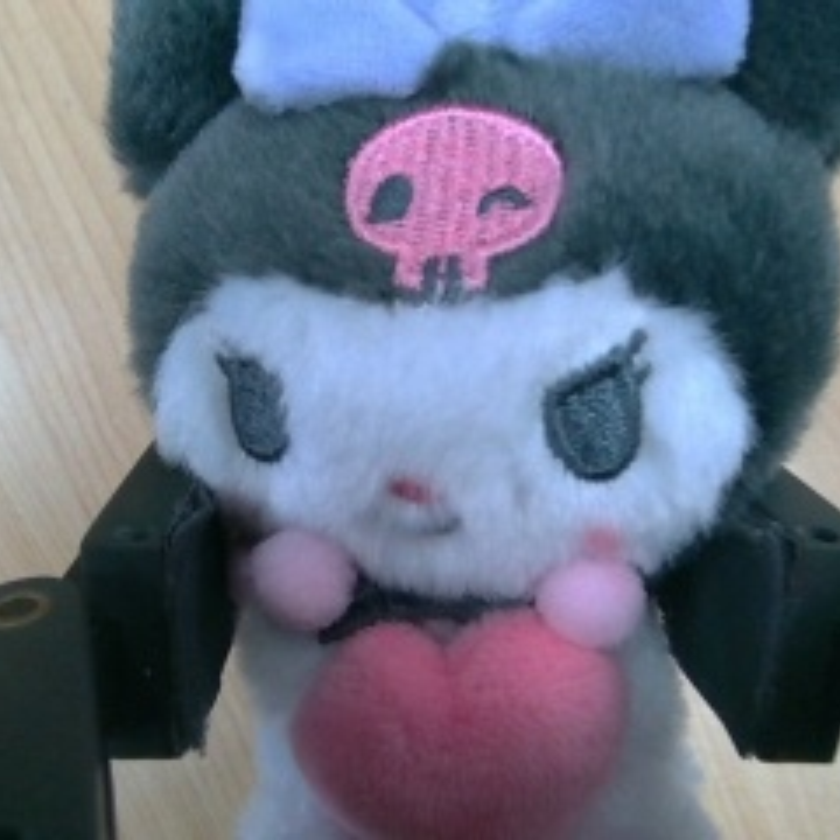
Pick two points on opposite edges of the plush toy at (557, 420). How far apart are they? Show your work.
True size: about 6.5 cm
Edges: (159, 420), (803, 420)
Size in pixels = 803 - 159 = 644 px
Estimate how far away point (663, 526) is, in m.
0.07
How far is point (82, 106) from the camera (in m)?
0.24
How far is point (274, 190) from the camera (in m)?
0.07
